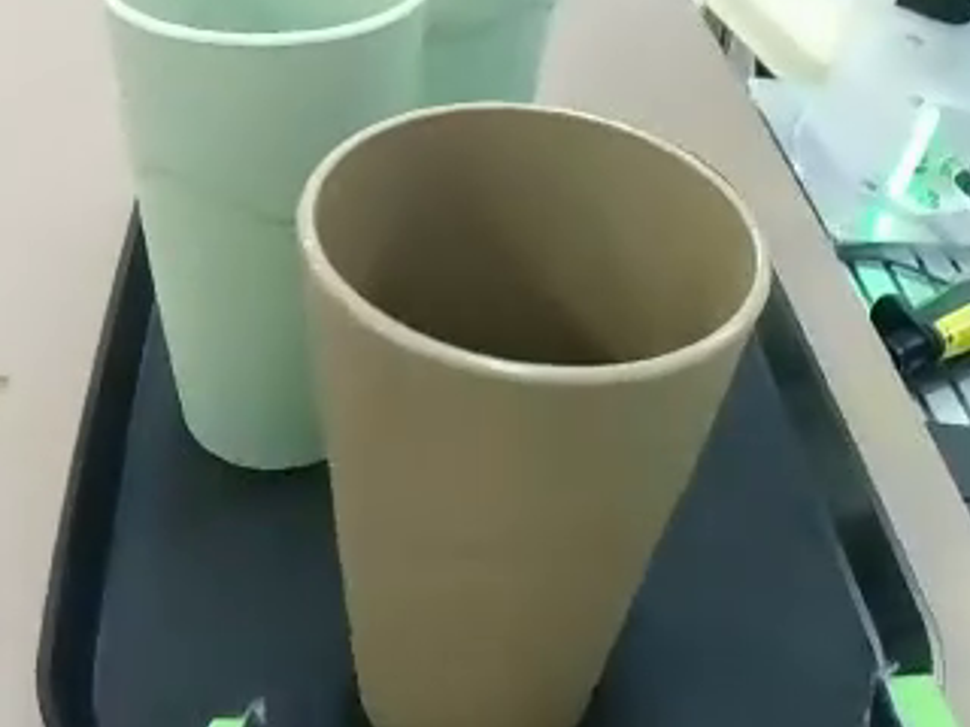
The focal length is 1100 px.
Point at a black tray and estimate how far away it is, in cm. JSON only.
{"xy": [192, 595], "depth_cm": 30.5}
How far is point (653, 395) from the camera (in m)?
0.176
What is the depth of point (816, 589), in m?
0.346
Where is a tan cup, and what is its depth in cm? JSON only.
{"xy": [535, 286], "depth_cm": 25.0}
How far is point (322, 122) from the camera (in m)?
0.257
